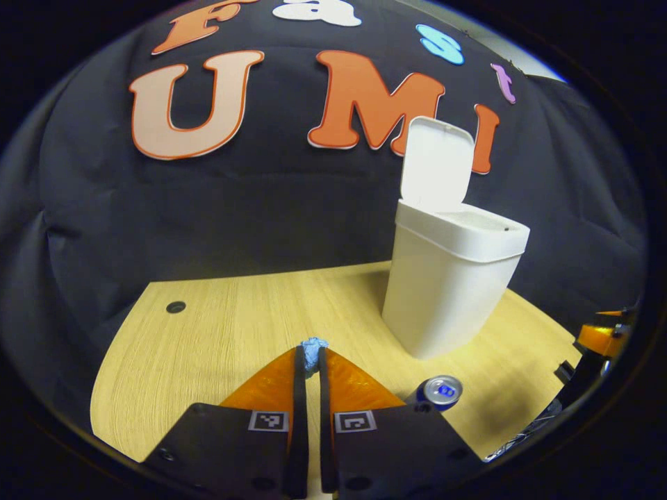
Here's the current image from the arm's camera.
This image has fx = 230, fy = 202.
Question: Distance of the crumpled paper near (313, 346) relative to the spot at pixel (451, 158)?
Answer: approximately 448 mm

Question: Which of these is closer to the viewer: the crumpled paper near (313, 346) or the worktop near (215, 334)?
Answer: the crumpled paper

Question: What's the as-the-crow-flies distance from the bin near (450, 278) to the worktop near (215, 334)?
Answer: approximately 489 mm

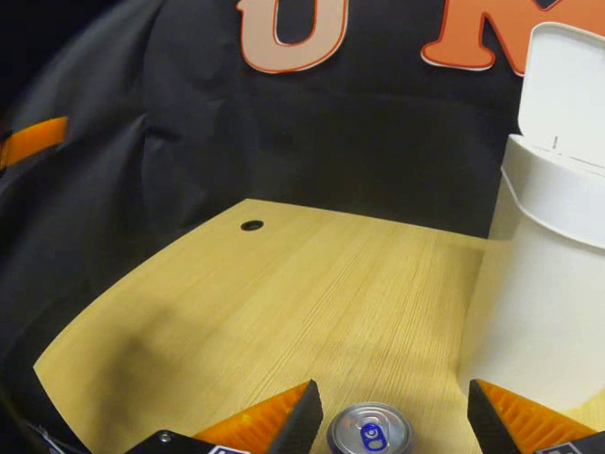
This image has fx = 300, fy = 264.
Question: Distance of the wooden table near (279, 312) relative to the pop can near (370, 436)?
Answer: approximately 288 mm

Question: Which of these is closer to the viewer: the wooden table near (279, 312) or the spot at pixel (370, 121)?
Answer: the wooden table near (279, 312)

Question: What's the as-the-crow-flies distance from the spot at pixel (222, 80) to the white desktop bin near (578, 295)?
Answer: approximately 774 mm

